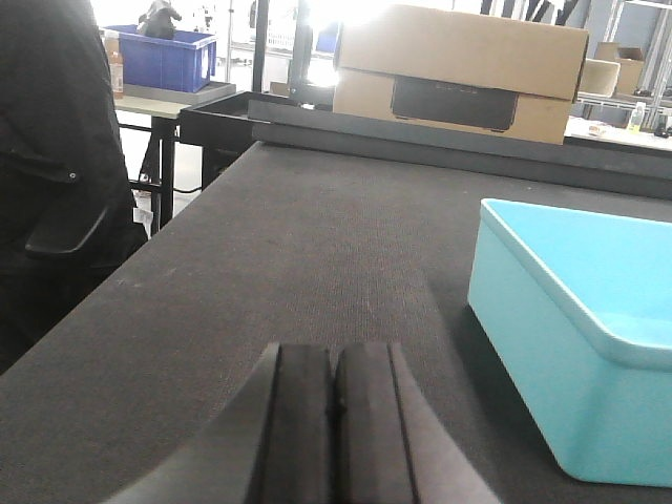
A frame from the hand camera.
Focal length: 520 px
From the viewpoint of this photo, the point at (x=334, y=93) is 45.1 inches away.
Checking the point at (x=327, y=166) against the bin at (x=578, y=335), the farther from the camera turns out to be the point at (x=327, y=166).
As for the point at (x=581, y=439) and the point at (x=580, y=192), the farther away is the point at (x=580, y=192).
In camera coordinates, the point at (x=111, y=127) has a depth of 39.4 inches.
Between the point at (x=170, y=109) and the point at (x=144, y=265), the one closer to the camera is the point at (x=144, y=265).
